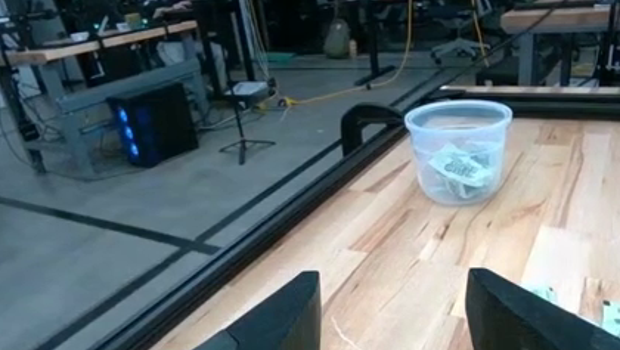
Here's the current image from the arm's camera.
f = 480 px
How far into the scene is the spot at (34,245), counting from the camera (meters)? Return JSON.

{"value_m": 2.426}

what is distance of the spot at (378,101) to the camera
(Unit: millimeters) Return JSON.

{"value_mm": 3728}

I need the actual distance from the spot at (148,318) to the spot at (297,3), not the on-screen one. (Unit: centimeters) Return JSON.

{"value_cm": 532.3}

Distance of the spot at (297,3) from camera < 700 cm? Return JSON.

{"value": true}

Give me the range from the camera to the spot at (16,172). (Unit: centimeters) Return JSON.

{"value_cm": 362.0}

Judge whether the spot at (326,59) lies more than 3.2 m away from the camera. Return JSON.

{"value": true}

